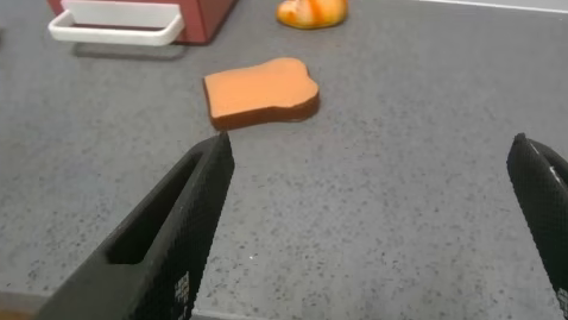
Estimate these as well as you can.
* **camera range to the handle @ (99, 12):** 48.1 centimeters
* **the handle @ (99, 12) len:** 15.4 centimeters
